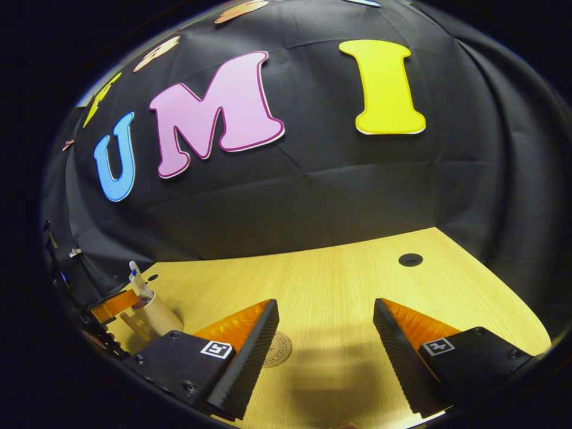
**Question:** How much further from the camera does the spot at (187, 281) appear to be than the spot at (328, 360)? Answer in mm. No need to be exact. Write numbers in words.
**Answer:** Three hundred eighteen millimetres.

**Question:** Please tell me the depth of the spot at (421, 310) as seen from the camera. Answer in mm. No need to be exact. Write numbers in words.
**Answer:** Two hundred two millimetres.

**Question:** please estimate depth for the spot at (301, 299)
Answer in mm. No need to be exact. Write numbers in words.
**Answer:** Three hundred thirty-two millimetres.

